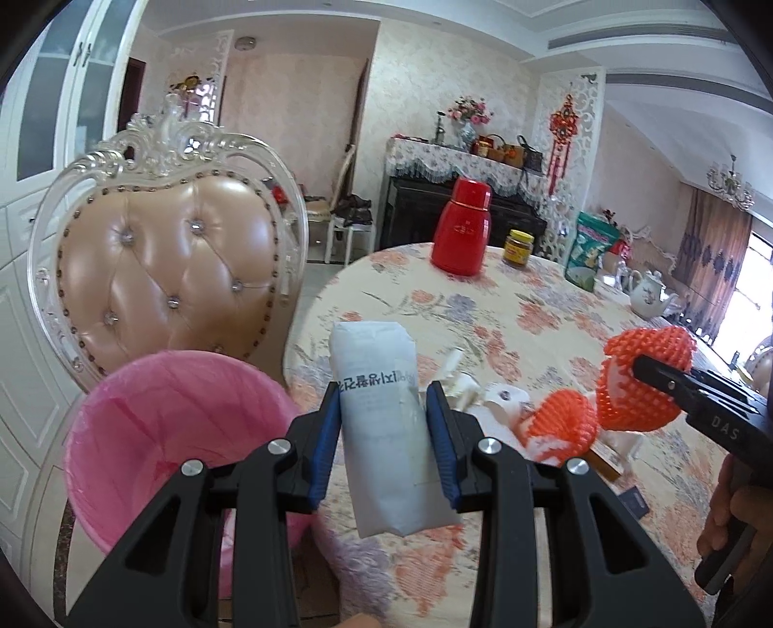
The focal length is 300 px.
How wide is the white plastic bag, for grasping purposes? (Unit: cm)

3.2 centimetres

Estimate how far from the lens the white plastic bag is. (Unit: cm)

9.0 centimetres

